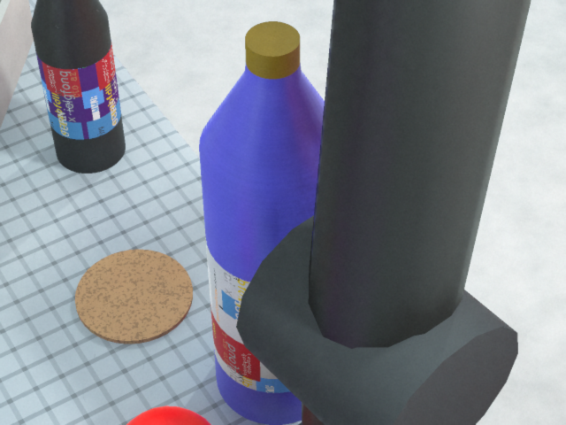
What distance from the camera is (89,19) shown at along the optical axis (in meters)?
0.91

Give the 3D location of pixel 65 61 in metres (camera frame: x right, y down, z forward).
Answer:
(-0.168, -0.116, 0.921)

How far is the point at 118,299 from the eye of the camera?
2.997 ft

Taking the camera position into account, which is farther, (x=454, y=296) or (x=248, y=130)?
(x=248, y=130)

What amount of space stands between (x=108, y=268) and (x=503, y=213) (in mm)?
1119

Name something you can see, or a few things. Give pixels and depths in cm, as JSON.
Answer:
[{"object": "coaster", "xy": [133, 297], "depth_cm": 91.5}]

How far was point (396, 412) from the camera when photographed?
57.7cm

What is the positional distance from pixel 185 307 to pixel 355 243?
38.3 cm

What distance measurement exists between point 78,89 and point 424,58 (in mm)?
527

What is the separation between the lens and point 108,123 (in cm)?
98.2

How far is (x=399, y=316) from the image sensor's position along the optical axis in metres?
0.57

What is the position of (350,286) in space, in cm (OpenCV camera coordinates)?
(3.2, 3.5, 56.6)

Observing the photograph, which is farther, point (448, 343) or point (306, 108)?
point (306, 108)

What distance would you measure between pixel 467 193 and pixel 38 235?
520mm

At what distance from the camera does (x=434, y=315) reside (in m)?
0.58

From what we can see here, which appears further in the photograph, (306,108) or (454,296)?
(306,108)

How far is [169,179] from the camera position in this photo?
3.302ft

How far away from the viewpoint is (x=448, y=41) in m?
0.46
